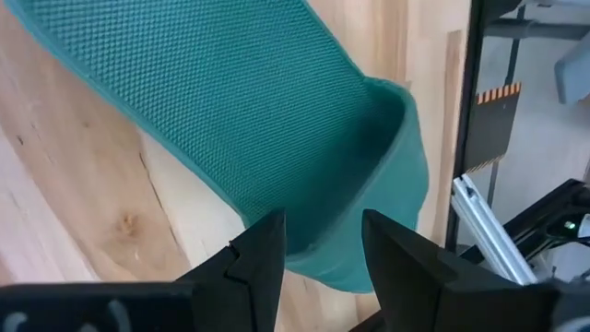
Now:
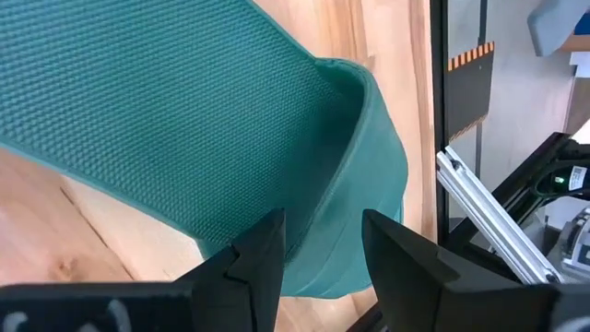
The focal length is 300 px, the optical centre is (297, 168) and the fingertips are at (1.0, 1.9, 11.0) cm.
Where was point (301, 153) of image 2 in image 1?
[339, 155]
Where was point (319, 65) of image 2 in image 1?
[367, 82]
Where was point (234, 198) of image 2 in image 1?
[276, 186]
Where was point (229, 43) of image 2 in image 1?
[298, 54]
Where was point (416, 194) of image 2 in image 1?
[429, 214]
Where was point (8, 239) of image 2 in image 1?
[93, 188]
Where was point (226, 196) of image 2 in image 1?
[270, 183]
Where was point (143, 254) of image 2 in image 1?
[190, 221]
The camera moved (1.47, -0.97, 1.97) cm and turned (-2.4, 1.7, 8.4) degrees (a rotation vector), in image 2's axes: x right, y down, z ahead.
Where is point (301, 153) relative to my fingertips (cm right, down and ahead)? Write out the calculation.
In image 1: (339, 155)
Lens distortion: small
With the camera's turn undone = (339, 155) rotated by (2.4, -1.7, -8.4) degrees = (327, 137)
Disparity in x = 327 - 301 = 26 px
Pixels from centre = 327 - 297 = 30 px
Depth = (focal length * move right - pixels from centre * move ahead) / disparity = (300 * 1.47 - 30 * 1.97) / 26 = (441 - 59.1) / 26 = 381.9 / 26 = 14.7 cm
Right of the camera = (x - centre x) * depth / focal length = (301 - 297) * 14.7 / 300 = 0.2 cm
Down from the camera = (y - centre y) * depth / focal length = (153 - 168) * 14.7 / 300 = -0.7 cm
From the fingertips = (right, down, depth) - fingertips = (0.2, -0.7, 14.7) - (1.0, 1.9, 11.0) = (-0.8, -2.6, 3.7) cm
Between the fingers? no
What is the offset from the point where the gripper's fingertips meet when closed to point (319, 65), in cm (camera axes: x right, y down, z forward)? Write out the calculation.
In image 1: (367, 82)
Lens distortion: small
With the camera's turn undone = (367, 82) rotated by (2.4, -1.7, -8.4) degrees = (344, 60)
Disparity in x = 344 - 319 = 25 px
Pixels from centre = 344 - 297 = 47 px
Depth = (focal length * move right - pixels from centre * move ahead) / disparity = (300 * 1.47 - 47 * 1.97) / 25 = (441 - 92.59) / 25 = 348.41 / 25 = 13.9 cm
Right of the camera = (x - centre x) * depth / focal length = (319 - 297) * 13.9 / 300 = 1.0 cm
Down from the camera = (y - centre y) * depth / focal length = (65 - 168) * 13.9 / 300 = -4.8 cm
From the fingertips = (right, down, depth) - fingertips = (1.0, -4.8, 13.9) - (1.0, 1.9, 11.0) = (0.0, -6.7, 2.9) cm
Between the fingers? no
